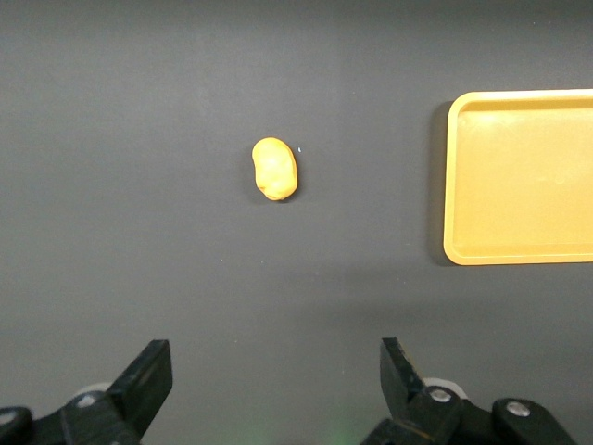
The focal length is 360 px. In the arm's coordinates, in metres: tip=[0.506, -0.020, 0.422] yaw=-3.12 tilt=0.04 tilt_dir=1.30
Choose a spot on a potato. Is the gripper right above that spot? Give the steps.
Potato: pixel (274, 162)
Where the gripper would land: (296, 231)
Error right in the picture ≈ -0.029 m
Error up in the picture ≈ 0.108 m
Picture right, in the arm's axes = (cos(yaw), sin(yaw)) = (cos(-3.12), sin(-3.12)) = (-1.000, -0.022)
Picture up, in the arm's axes = (-sin(yaw), cos(yaw)) = (0.022, -1.000)
Move = error right × picture right + error up × picture up = -0.029 × (-1.000, -0.022) + 0.108 × (0.022, -1.000) = (0.031, -0.107) m
Target = tip + move = (0.506, -0.020) + (0.031, -0.107) = (0.537, -0.127) m
Length of the move = √(0.031² + (-0.107)²) = 0.111 m
Lined up (within 0.02 m)? 0.111 ≥ 0.02, so no
